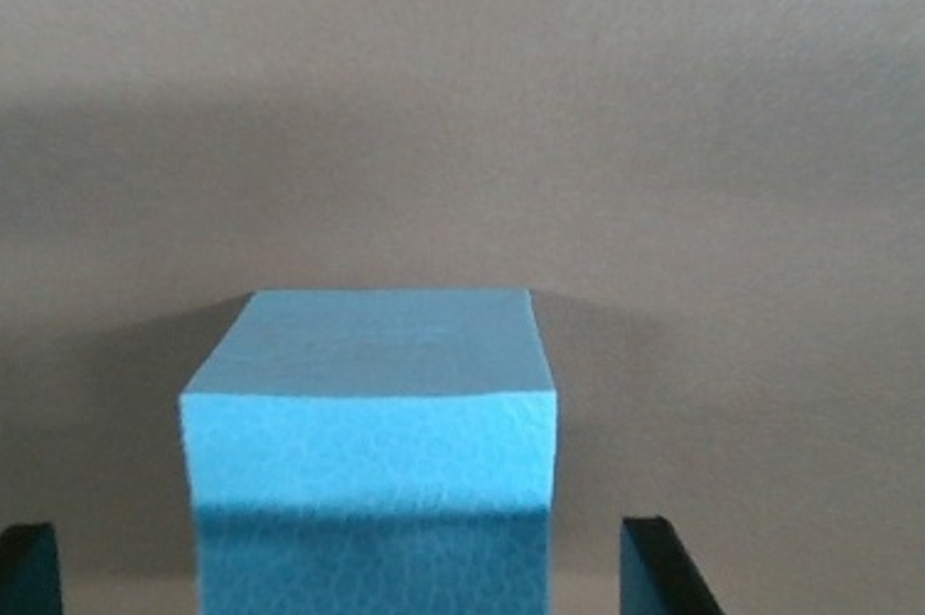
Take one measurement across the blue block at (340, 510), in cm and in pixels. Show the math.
True span ≈ 5.4 cm
Edge pixels: (193, 510), (552, 510)
Span in the image = 552 - 193 = 359 px
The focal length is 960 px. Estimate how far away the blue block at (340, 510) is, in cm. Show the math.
Distance from the camera = focal length * true span / span in the image = 960 * 5.4 / 359 = 14.4 cm
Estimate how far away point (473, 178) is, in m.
0.212
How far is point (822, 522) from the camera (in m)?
0.220
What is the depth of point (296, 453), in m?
0.142
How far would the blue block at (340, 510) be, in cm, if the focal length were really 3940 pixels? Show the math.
Distance from the camera = focal length * true span / span in the image = 3940 * 5.4 / 359 = 59.3 cm
